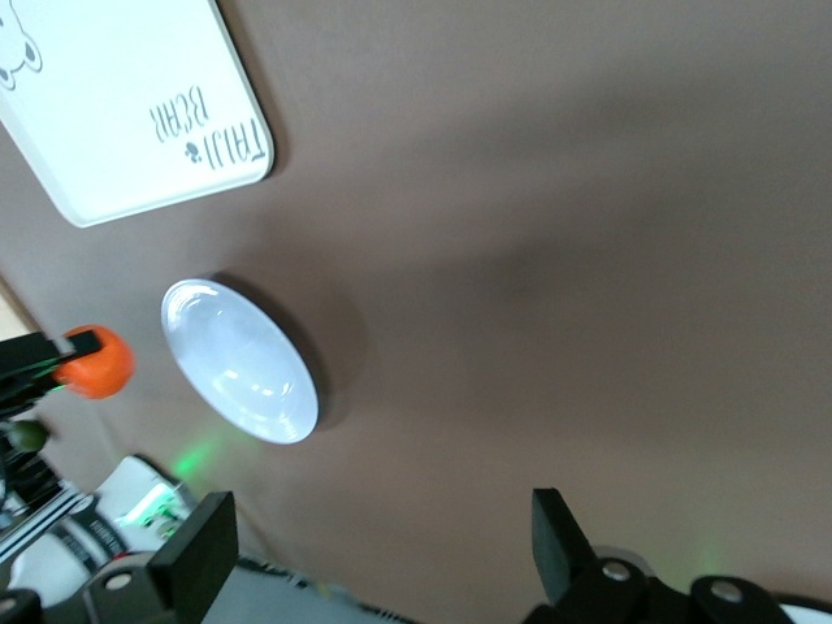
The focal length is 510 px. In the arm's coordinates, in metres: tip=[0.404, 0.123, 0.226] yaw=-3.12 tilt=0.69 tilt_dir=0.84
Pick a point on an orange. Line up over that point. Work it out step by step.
Orange: pixel (99, 362)
Where the gripper would land: (568, 232)
Gap right in the image ≈ -0.353 m
Gap up in the image ≈ -0.139 m
Image right, in the arm's axes = (cos(yaw), sin(yaw)) = (cos(-3.12), sin(-3.12)) = (-1.000, -0.022)
Image up, in the arm's axes = (-sin(yaw), cos(yaw)) = (0.022, -1.000)
Move = gap right · image right + gap up · image up = -0.353 · (-1.000, -0.022) + (-0.139) · (0.022, -1.000) = (0.350, 0.147) m
Target = tip + move = (0.404, 0.123) + (0.350, 0.147) = (0.754, 0.270) m
Length of the move = √(0.350² + 0.147²) = 0.380 m
Lined up before the move (within 0.02 m)? 0.380 ≥ 0.02, so no
